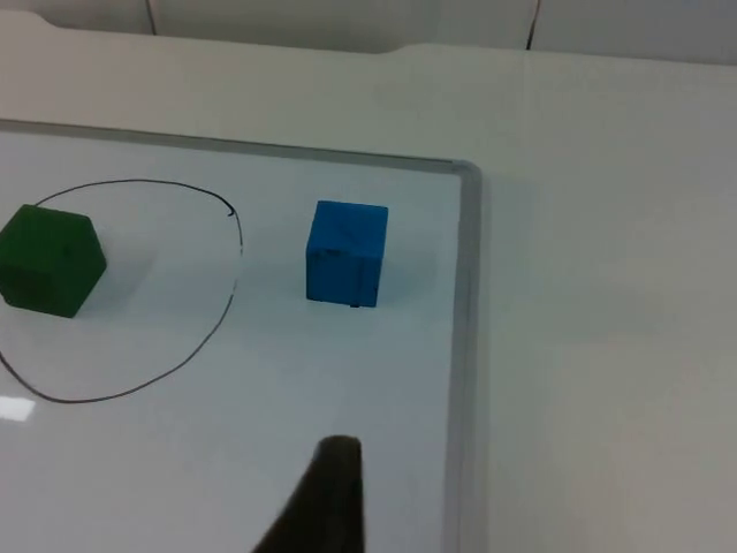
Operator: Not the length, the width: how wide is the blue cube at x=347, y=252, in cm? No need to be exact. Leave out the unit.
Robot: 5
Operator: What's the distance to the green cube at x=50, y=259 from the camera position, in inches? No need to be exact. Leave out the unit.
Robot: 17
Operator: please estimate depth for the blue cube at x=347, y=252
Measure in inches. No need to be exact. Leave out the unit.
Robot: 18
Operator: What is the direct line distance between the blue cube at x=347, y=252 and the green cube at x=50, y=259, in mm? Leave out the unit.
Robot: 185
